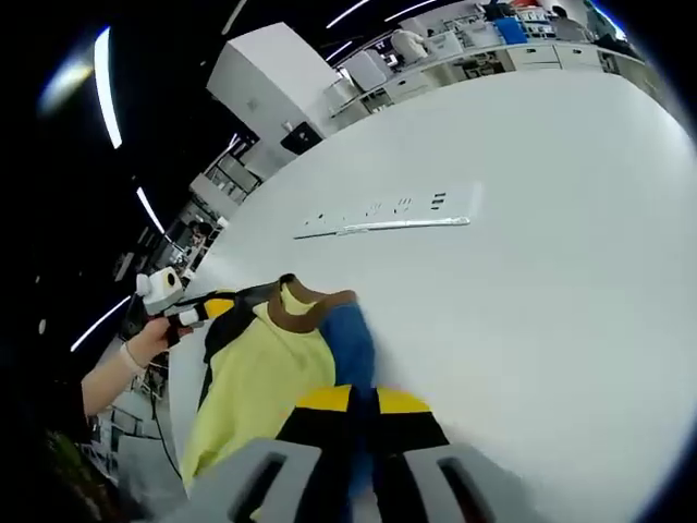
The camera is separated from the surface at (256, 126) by 243.9 cm.
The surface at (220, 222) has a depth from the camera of 141.3 cm.
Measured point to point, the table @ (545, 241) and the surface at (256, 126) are 349.2 cm apart.
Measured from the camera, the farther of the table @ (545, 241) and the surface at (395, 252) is the surface at (395, 252).
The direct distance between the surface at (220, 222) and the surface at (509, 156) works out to 171.9 cm.
